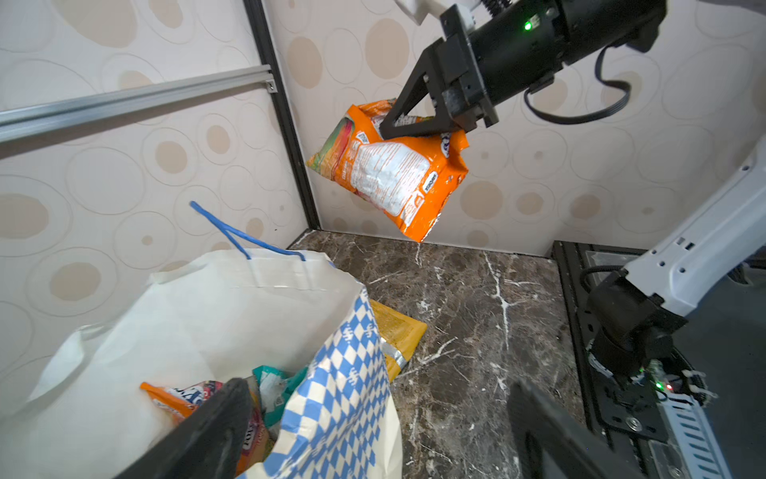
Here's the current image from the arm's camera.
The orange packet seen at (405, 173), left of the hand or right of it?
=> I'm going with right.
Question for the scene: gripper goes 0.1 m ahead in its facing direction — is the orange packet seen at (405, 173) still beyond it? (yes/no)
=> Yes.
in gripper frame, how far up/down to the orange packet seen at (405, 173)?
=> Move 0.033 m up.
